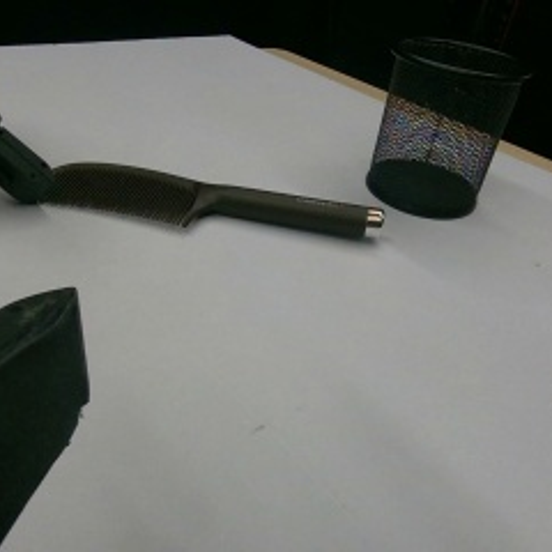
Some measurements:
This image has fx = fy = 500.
Input: Actual length of the cup, please.
Output: 4.8 in
